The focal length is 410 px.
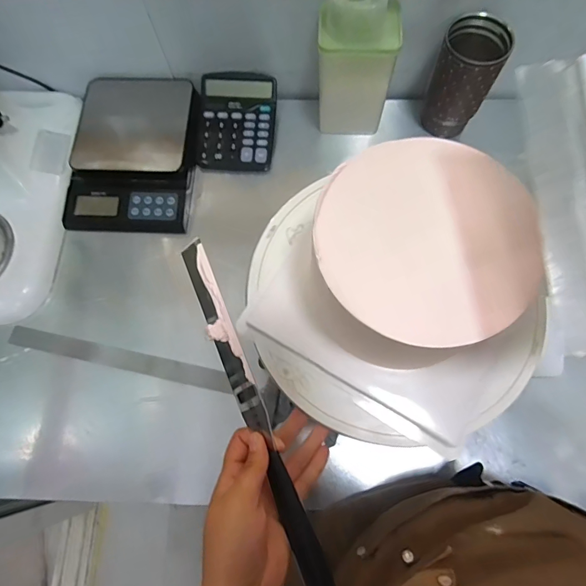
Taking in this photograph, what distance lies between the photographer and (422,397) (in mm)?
377

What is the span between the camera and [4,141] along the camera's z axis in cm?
56.9

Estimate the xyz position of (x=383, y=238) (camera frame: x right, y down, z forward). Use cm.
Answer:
(6.6, -4.0, 30.2)

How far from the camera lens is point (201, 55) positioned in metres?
0.612

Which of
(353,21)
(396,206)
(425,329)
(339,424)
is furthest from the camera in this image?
(353,21)

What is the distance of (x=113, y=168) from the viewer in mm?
601

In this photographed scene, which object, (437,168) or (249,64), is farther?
(249,64)

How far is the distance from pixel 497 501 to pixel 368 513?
13.5 cm

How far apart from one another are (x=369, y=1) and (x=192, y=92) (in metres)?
0.300

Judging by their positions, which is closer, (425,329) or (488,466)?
(425,329)

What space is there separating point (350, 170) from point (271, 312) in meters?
0.149

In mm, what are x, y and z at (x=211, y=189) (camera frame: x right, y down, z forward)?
(-124, -158, 627)

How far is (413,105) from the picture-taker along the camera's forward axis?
2.224ft

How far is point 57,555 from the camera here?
1184 millimetres

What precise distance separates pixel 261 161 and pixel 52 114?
1.115ft

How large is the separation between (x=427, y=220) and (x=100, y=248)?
0.708 meters

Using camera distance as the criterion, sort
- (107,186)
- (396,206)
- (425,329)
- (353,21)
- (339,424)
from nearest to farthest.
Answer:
(425,329) < (396,206) < (339,424) < (353,21) < (107,186)

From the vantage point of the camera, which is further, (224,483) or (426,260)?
(224,483)

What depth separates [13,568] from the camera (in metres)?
1.062

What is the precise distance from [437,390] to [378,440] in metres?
0.071

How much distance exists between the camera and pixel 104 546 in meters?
1.200

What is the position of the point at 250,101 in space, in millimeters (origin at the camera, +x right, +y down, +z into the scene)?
(-66, -295, 634)

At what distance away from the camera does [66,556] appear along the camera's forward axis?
3.900 ft
